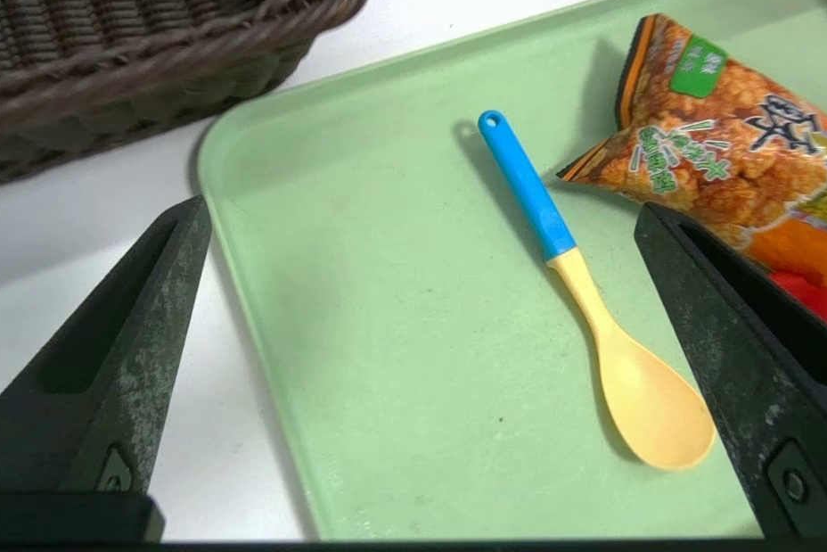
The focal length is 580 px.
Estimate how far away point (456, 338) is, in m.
0.26
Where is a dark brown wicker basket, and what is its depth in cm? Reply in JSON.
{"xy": [151, 11], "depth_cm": 29.8}
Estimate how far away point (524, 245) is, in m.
0.28
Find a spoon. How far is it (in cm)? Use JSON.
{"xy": [661, 416], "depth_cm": 25.0}
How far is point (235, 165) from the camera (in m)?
0.28
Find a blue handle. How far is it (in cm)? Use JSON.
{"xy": [531, 193], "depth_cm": 26.8}
